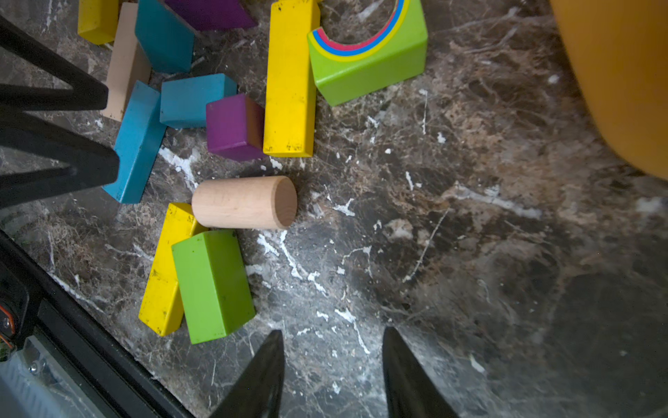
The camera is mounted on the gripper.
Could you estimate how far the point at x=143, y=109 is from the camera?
0.183 metres
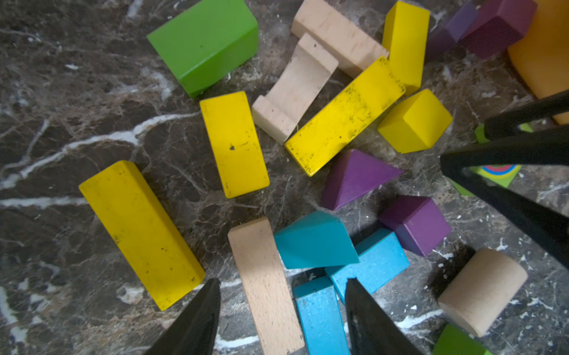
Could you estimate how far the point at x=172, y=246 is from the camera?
0.128 metres
